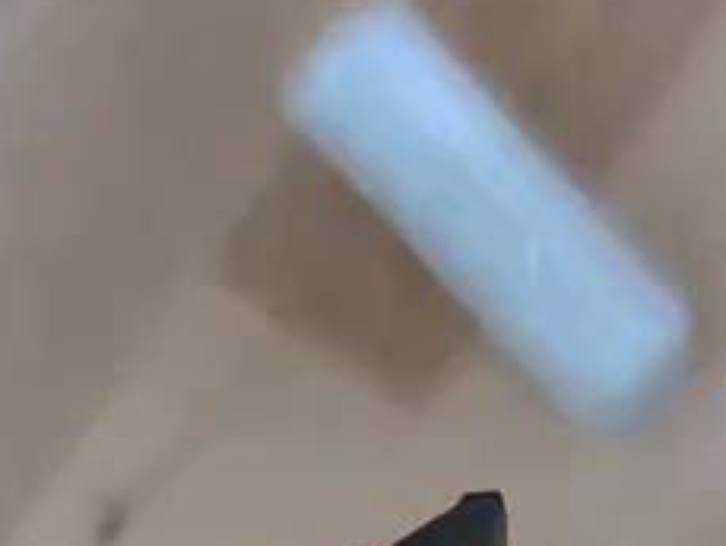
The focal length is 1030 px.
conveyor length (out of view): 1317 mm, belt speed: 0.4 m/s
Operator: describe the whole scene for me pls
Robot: A pale bluish-white cylinder with rounded ends lies diagonally across a tan or beige surface, with a browner patch around its middle. A dark pointed tip, likely part of the gripper, shows at the bottom edge. The image is quite blurry, so fine detail is hard to make out.
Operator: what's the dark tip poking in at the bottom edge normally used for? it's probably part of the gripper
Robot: gripping and holding objects
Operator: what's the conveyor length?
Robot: 1317 mm
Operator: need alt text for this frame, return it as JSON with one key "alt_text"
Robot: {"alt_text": "Blurry close-up of a pale, rounded cylindrical object over a tan surface, with a dark pointed tip at the bottom edge."}
Operator: How far does the camera sit from the white stick @ (x=492, y=255)? Answer in inches. Number only.
Robot: 6.7
